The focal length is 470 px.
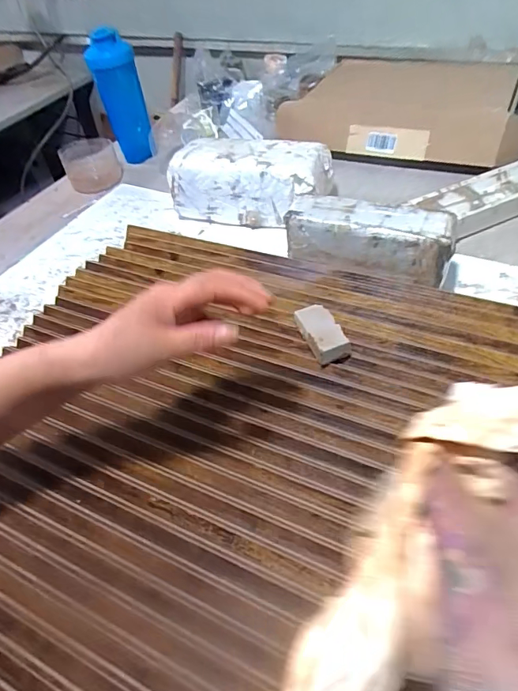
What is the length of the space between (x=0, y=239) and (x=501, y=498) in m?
0.951

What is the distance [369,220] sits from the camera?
0.581 meters

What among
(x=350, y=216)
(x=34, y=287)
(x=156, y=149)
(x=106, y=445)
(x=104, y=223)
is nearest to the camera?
(x=106, y=445)

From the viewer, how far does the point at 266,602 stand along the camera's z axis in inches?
13.91

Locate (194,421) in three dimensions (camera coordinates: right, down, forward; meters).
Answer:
(-0.065, 0.077, 0.474)

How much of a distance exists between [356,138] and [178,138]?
15.68 inches

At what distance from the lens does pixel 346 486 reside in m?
0.407

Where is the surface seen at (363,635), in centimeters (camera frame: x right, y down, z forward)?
(4.6, 12.6, 20.4)

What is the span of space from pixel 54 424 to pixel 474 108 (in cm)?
79.5

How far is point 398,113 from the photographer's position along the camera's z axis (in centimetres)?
85.5

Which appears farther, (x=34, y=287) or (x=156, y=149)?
(x=156, y=149)

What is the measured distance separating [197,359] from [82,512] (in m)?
0.196

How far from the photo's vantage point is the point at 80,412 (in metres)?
0.499

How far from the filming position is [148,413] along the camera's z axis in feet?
1.595

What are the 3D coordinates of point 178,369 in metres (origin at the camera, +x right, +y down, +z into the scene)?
(-0.091, 0.027, 0.528)

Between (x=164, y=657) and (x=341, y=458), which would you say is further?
(x=341, y=458)

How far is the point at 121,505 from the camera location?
0.420 m

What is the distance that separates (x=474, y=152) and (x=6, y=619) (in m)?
0.924

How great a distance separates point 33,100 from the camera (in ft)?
6.171

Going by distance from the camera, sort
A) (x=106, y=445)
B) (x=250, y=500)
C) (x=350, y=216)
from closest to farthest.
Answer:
(x=250, y=500), (x=106, y=445), (x=350, y=216)

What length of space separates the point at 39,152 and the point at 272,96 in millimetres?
1378

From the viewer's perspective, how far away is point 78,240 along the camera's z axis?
839mm

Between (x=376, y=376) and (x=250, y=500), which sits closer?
(x=250, y=500)
